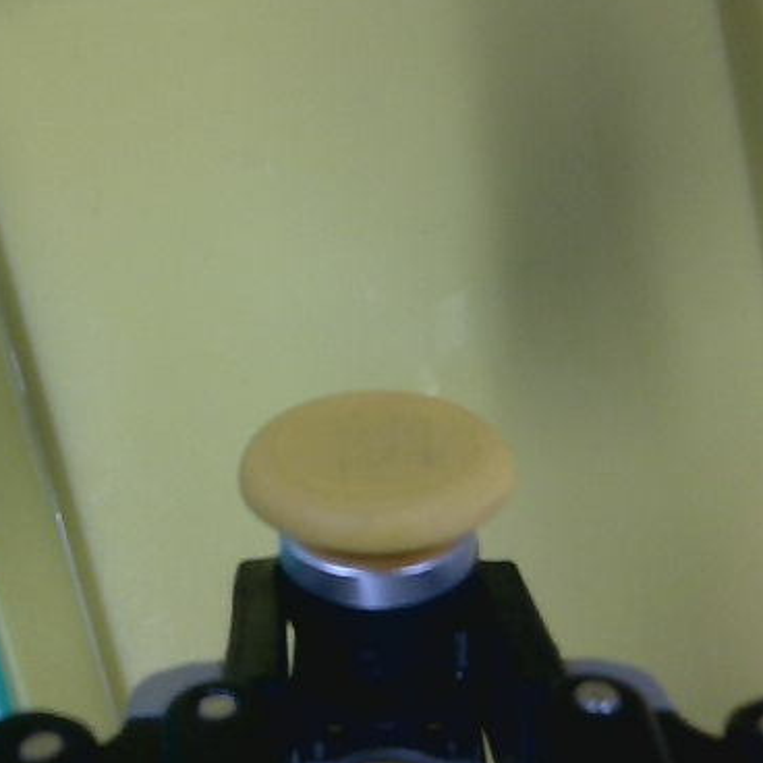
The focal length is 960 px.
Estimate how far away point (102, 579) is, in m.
0.269
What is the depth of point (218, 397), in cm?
26.3
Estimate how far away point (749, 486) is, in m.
0.265
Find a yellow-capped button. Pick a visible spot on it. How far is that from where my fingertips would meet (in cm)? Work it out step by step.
Where the fingertips would meet: at (377, 621), depth ~ 16.0 cm
Yellow-capped button: at (365, 471), depth ~ 14.4 cm
Ahead = object depth - fingertip depth = 14.4 - 16.0 = -1.6 cm
Right of the fingertips ~ -0.3 cm
Down from the fingertips ~ -2.8 cm
Total distance = sqrt(ahead**2 + right**2 + down**2) = sqrt((-1.6)**2 + (-0.3)**2 + (-2.8)**2) = 3.2 cm
